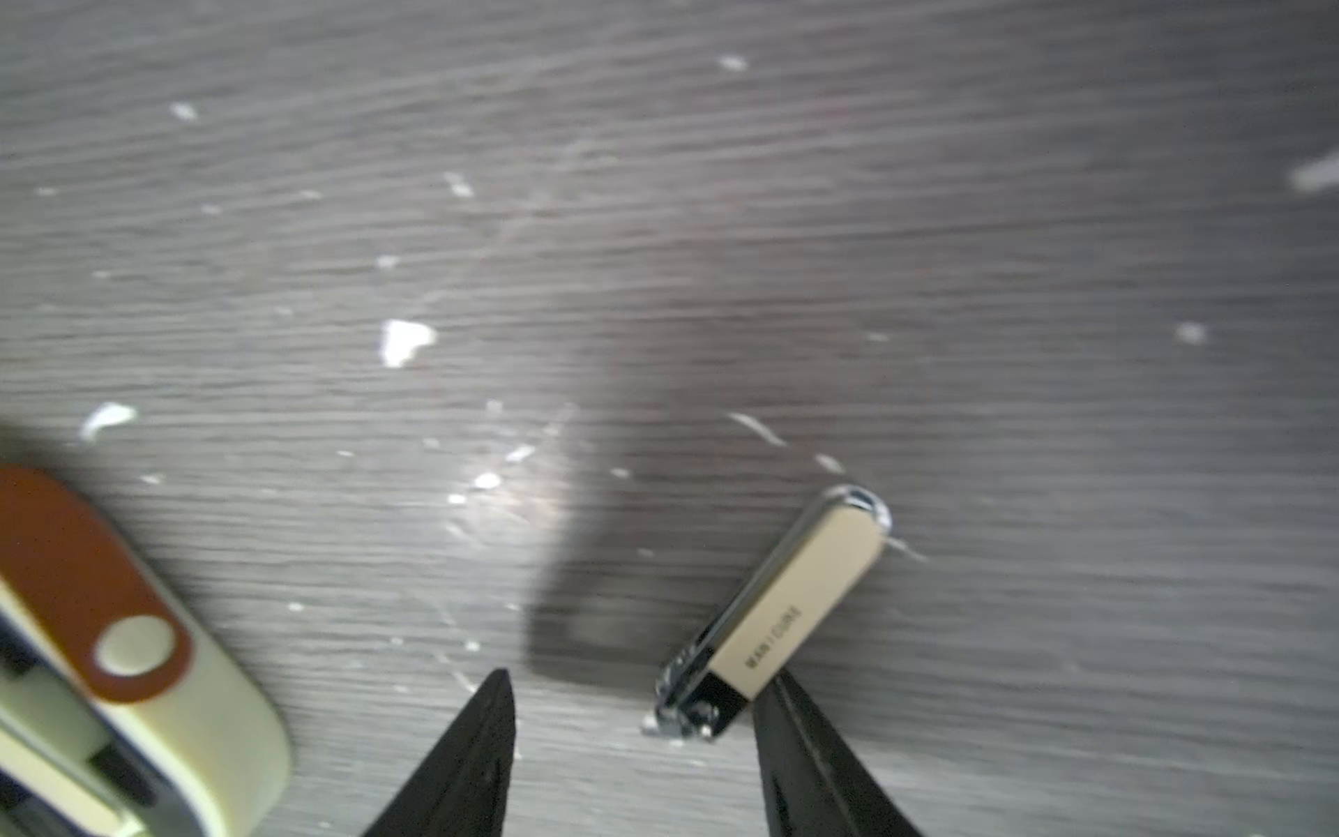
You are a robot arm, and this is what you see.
<question>The small clipper at (x=830, y=547) length in centimeters? Reply in plain English.</question>
<answer>Roughly 6.3 cm.</answer>
